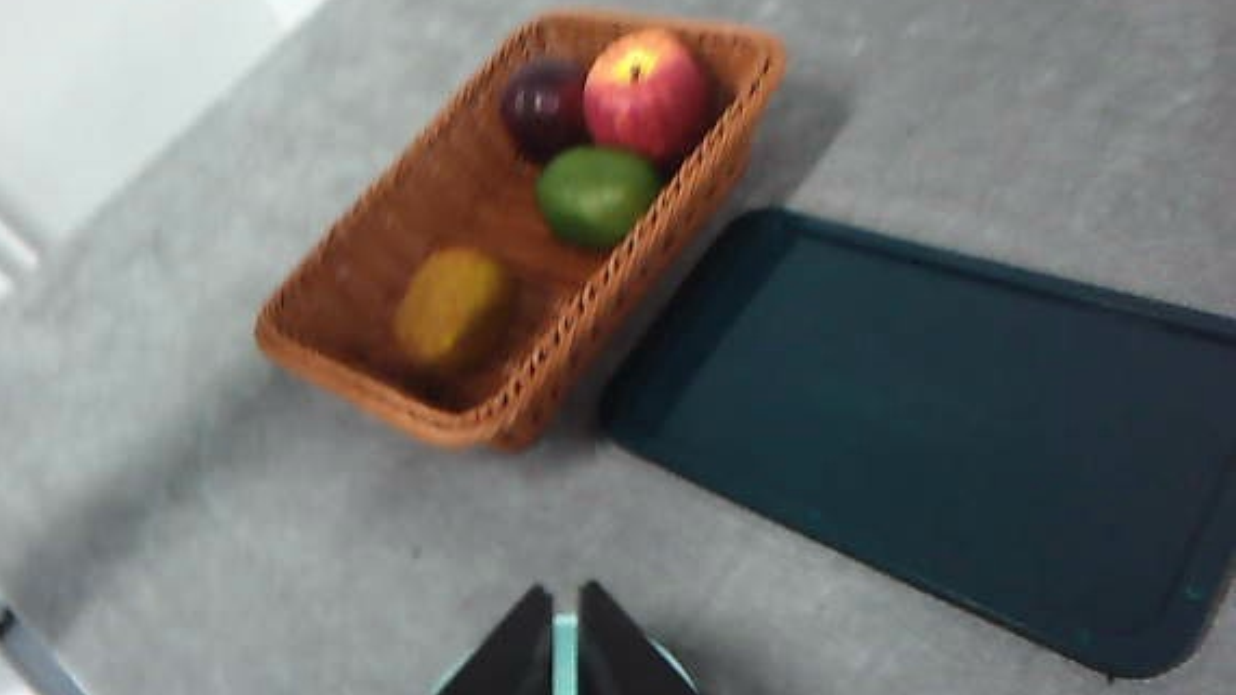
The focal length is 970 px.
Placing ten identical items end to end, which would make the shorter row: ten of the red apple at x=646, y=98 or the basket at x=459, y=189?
the red apple
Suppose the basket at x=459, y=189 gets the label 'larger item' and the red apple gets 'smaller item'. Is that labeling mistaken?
no
